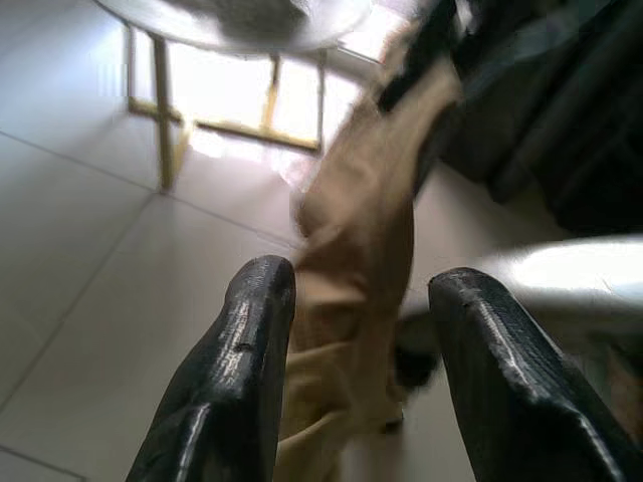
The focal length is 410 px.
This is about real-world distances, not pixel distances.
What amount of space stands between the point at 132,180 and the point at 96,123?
0.686 feet

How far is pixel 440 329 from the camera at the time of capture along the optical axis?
98mm

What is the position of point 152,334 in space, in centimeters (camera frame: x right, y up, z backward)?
(-35.2, -19.1, -82.1)

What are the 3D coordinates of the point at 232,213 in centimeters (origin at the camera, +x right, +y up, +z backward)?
(-22.1, 6.8, -97.1)

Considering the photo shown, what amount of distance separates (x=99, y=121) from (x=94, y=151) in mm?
103

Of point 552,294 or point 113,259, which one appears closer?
point 552,294

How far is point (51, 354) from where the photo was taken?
78.4cm

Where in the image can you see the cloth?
(353, 260)

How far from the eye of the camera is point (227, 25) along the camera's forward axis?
2.103 feet

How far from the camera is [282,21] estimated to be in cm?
68.3

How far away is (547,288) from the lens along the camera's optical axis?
0.324 metres

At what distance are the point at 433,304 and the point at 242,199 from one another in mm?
930

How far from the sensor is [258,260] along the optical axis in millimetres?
96

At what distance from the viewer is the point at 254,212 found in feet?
3.231

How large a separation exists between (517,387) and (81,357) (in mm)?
913

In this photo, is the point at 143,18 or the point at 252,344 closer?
the point at 252,344

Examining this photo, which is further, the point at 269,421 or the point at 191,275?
the point at 191,275

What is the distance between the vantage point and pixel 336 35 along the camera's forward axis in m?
0.713
